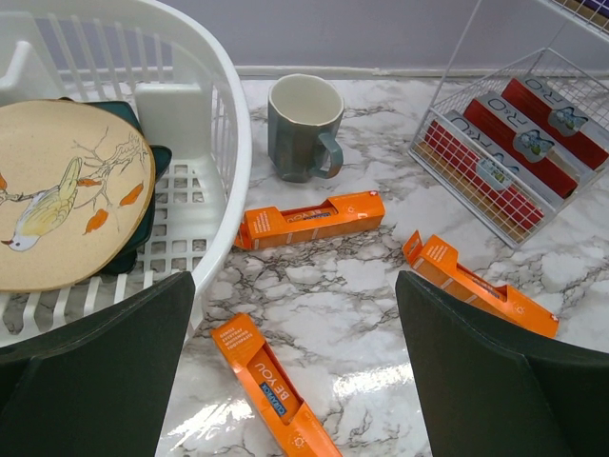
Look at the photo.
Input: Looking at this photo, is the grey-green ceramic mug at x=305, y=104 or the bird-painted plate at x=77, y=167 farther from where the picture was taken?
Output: That would be the grey-green ceramic mug.
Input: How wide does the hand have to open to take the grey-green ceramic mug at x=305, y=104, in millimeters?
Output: Looks like 77 millimeters.
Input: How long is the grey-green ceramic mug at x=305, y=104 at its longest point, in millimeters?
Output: My estimate is 121 millimeters.
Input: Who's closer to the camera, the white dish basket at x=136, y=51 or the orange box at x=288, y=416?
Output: The orange box, it seems.
